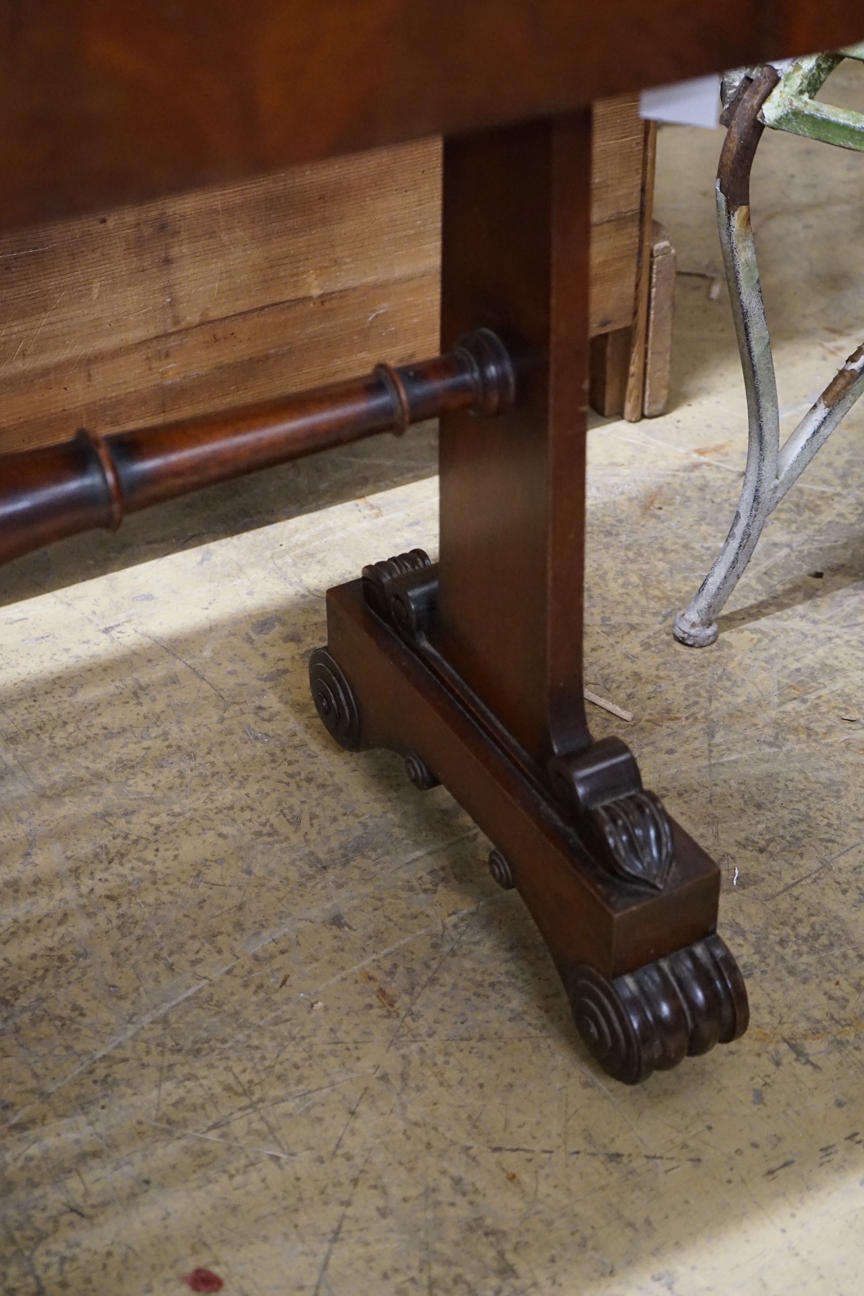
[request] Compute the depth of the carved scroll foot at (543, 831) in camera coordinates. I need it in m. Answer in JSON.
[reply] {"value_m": 1.41}
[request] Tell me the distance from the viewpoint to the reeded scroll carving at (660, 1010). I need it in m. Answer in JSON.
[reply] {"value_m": 1.37}
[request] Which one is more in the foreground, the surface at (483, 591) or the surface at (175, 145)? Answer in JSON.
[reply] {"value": "surface at (175, 145)"}
